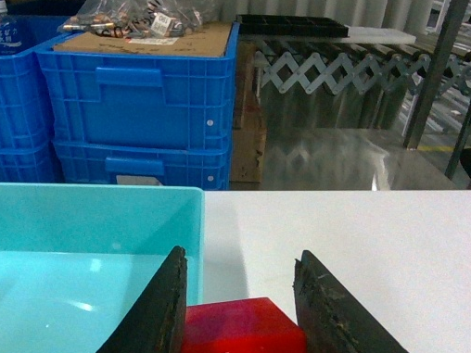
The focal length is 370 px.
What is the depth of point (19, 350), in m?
0.354
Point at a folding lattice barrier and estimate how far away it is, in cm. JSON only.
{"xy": [335, 65], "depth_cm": 145.4}
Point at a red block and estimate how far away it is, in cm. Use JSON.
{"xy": [244, 347], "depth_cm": 8.3}
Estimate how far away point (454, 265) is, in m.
0.484
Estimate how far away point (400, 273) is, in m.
0.468
